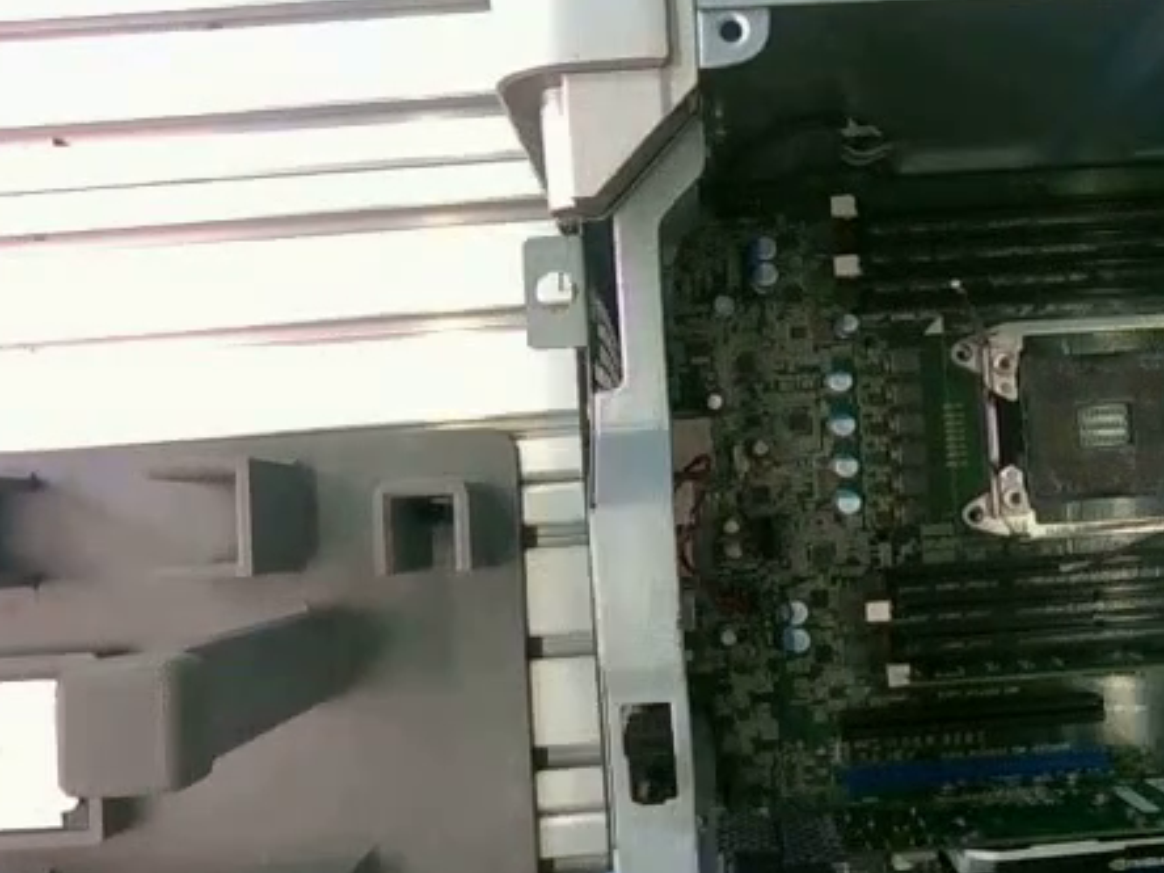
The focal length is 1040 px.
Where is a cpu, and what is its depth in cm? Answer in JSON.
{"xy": [17, 751], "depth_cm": 34.4}
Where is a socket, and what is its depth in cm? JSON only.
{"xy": [1107, 420], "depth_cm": 35.9}
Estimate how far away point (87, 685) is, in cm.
22.6
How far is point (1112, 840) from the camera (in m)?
0.286
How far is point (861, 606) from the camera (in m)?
0.354
